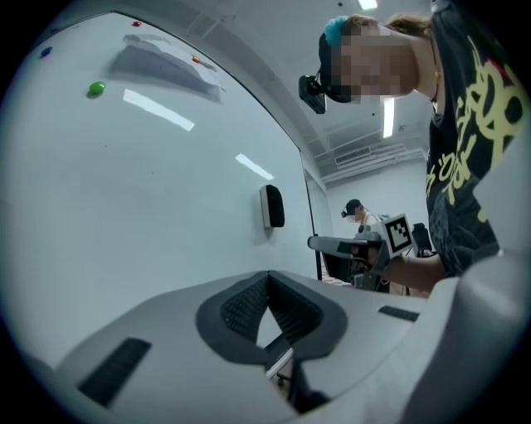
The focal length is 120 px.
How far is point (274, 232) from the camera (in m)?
0.339
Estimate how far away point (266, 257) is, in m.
0.289
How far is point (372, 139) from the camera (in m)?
2.777
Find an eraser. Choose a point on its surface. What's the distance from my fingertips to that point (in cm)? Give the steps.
Where the fingertips would meet: at (275, 268), depth ≈ 11.0 cm
Eraser: at (272, 206), depth ≈ 29.7 cm
Forward = object depth − fingertip depth = 29.7 − 11.0 = 18.7 cm
Right of the fingertips ≈ 0.6 cm
Down from the fingertips ≈ -6.4 cm
Distance = √(forward² + right² + down²) = √(18.7² + 0.6² + (-6.4)²) = 19.8 cm
